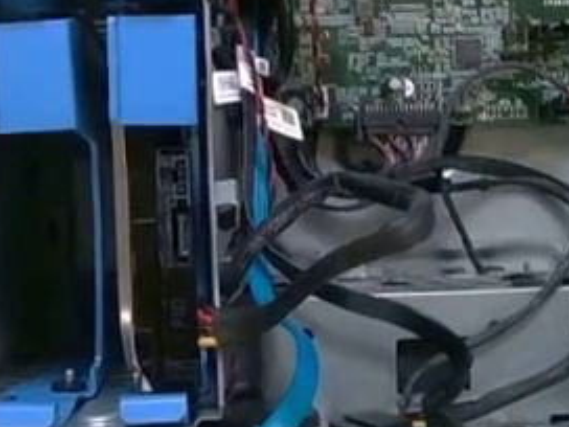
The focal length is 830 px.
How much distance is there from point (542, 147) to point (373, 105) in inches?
3.14

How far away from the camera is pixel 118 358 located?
0.824 feet

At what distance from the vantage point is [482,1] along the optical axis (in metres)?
0.352

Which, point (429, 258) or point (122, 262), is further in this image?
point (429, 258)

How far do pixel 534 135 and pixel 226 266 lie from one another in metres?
0.191

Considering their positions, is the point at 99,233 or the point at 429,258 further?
the point at 429,258

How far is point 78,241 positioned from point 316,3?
0.137 m

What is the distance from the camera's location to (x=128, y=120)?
0.198 meters

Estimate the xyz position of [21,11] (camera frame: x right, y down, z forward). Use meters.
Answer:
(-0.064, -0.049, 0.202)

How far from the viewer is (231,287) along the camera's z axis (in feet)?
0.751

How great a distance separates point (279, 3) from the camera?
274 millimetres

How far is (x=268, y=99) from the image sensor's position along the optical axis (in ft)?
0.952

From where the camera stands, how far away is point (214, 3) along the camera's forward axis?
286 mm

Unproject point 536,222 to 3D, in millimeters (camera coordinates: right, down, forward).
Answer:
(109, 4, 365)

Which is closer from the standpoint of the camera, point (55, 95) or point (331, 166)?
point (55, 95)

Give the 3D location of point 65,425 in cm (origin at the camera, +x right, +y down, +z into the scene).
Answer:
(-5.5, 5.3, 20.2)

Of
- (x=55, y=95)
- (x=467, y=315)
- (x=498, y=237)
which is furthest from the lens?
(x=498, y=237)

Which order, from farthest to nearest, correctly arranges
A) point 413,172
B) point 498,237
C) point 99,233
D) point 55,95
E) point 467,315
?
point 498,237, point 413,172, point 467,315, point 99,233, point 55,95

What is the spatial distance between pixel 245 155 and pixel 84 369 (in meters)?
0.085

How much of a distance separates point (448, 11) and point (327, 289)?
0.155 meters

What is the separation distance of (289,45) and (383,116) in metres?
0.077

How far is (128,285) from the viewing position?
20.4cm

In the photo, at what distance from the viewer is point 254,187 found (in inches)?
10.61
